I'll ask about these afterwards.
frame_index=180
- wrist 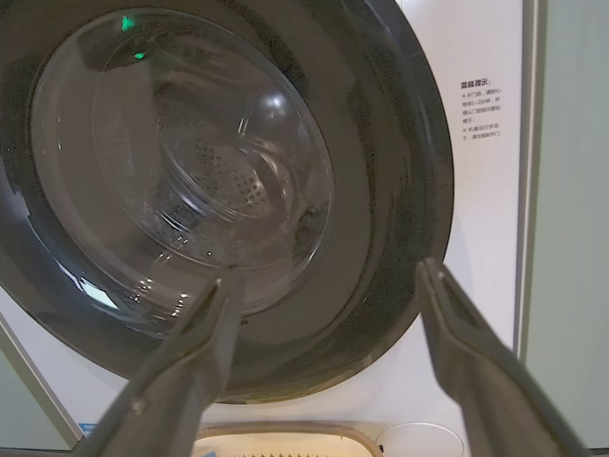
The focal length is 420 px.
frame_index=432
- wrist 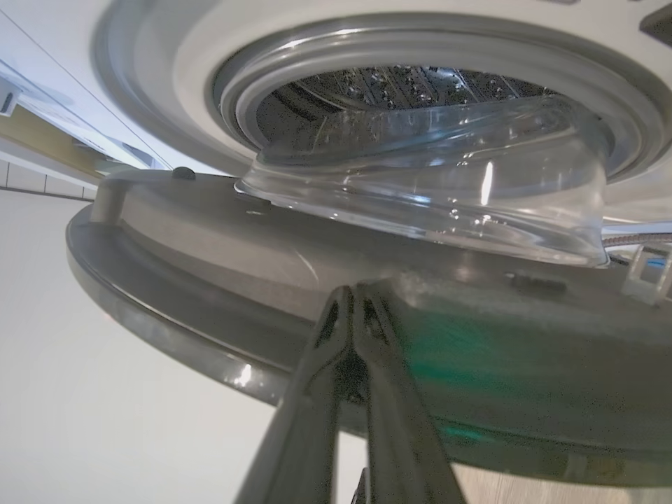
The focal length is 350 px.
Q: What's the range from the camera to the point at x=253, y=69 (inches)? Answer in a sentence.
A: The camera is 6.9 inches from the point at x=253, y=69.
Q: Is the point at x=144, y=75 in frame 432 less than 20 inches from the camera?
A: Yep.
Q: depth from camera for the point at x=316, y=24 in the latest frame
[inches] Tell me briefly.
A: 5.4 inches, roughly.
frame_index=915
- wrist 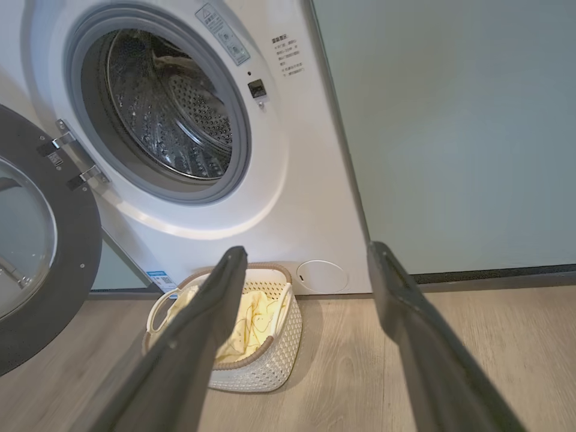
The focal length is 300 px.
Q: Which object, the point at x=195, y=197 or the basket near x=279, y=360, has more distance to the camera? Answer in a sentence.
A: That would be the point at x=195, y=197.
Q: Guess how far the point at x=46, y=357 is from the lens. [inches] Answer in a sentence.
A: The depth is 36.5 inches.
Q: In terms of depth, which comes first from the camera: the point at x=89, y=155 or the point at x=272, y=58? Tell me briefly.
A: The point at x=272, y=58, by the look of it.
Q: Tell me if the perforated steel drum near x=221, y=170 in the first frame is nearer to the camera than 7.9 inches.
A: Nope.
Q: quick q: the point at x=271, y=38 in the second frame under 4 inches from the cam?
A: Nope.
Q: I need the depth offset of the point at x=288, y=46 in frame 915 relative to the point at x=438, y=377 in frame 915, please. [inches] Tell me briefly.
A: 11.9 inches.
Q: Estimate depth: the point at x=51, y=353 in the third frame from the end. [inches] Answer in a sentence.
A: I'd estimate 21.5 inches.
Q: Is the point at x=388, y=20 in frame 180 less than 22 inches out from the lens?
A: Yep.
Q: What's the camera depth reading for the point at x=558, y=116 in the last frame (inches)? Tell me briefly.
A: Maybe 13.1 inches.
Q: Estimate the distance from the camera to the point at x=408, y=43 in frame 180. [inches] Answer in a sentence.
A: Its depth is about 10.5 inches.
